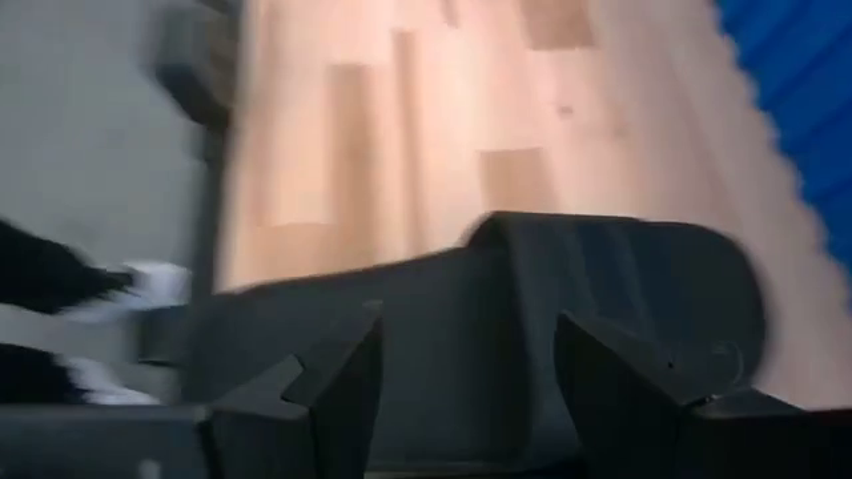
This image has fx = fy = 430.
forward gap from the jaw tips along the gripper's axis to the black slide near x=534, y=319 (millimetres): 35
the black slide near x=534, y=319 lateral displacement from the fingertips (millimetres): 27 right
